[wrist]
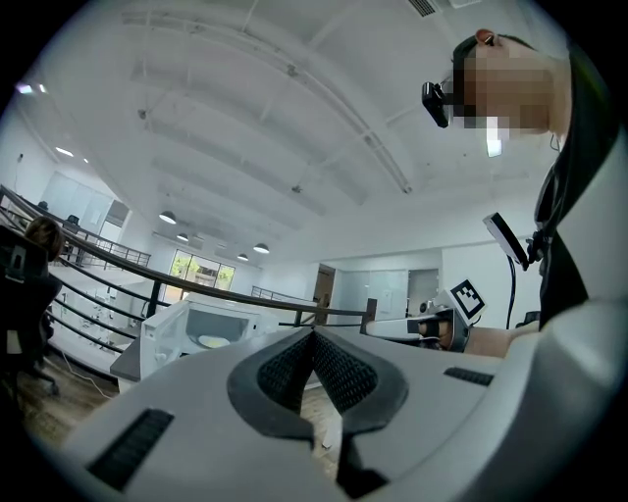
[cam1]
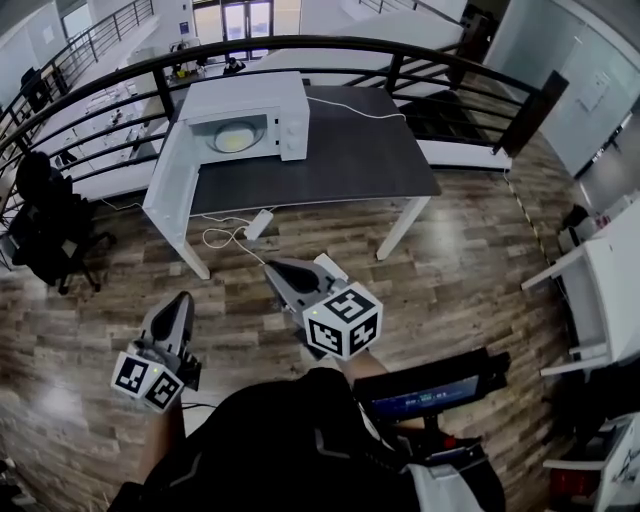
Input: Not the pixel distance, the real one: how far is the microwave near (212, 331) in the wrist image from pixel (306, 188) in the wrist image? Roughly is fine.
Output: 376 cm
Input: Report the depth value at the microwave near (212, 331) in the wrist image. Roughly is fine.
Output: 64 cm
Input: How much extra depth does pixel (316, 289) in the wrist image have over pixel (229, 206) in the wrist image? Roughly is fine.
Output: 89 cm
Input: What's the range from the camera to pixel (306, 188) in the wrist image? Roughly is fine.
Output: 374 cm
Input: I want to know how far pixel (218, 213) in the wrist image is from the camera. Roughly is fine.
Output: 487 cm
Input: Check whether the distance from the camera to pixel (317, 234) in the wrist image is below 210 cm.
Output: Nope
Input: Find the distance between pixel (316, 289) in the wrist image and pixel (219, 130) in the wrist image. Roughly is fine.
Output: 544 cm
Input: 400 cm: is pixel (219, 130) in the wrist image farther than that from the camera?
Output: Nope
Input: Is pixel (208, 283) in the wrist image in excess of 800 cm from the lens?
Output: Nope
